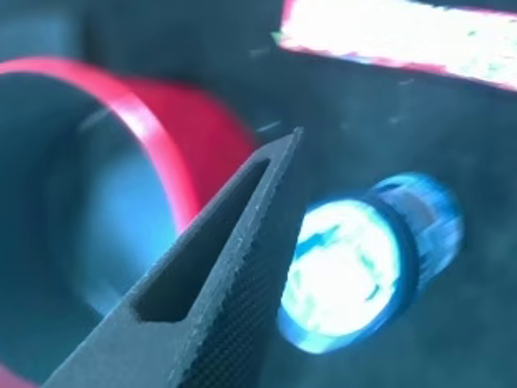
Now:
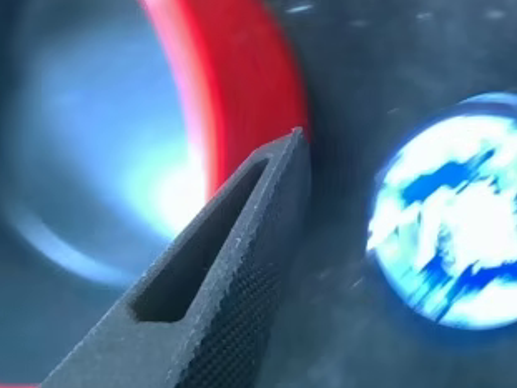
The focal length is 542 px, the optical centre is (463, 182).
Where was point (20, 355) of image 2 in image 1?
hidden
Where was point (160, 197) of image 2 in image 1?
hidden
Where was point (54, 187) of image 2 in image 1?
[109, 269]
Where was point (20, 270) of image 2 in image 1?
[87, 331]
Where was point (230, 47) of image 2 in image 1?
[204, 168]
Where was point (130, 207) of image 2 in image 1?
hidden
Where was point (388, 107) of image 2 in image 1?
[329, 192]
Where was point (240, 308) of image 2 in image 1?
on the gripper
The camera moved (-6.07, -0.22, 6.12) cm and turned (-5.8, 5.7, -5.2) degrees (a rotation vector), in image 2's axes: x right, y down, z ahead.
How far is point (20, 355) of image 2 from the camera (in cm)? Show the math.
Match in image 1: hidden, so can't triangulate
Depth ≈ 16.7 cm
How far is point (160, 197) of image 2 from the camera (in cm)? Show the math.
Match in image 1: hidden, so can't triangulate
Depth ≈ 19.9 cm
